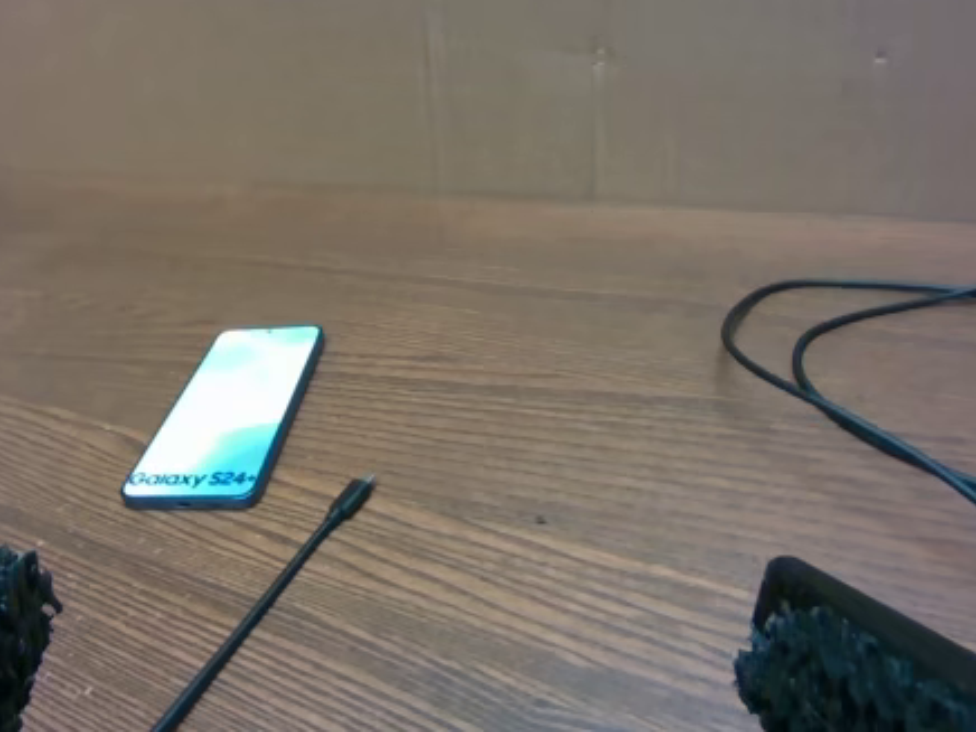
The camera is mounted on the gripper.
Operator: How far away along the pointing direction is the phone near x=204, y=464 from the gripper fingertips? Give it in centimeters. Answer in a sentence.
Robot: The forward offset of the phone near x=204, y=464 from the gripper's fingertips along the gripper's pointing direction is 24.4 cm.
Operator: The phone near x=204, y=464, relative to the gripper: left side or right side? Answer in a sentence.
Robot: Relative to the end effector, the phone near x=204, y=464 falls on the left.
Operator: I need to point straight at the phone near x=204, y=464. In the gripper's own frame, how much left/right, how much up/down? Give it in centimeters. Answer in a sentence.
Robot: The gripper should go 10.6 cm to the left and 15.3 cm down.
